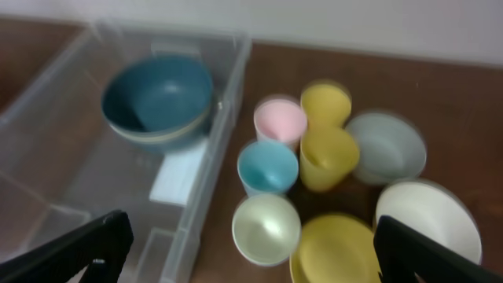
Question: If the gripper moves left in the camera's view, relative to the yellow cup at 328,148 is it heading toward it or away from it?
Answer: away from it

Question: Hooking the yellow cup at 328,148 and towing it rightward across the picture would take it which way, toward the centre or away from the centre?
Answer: away from the centre

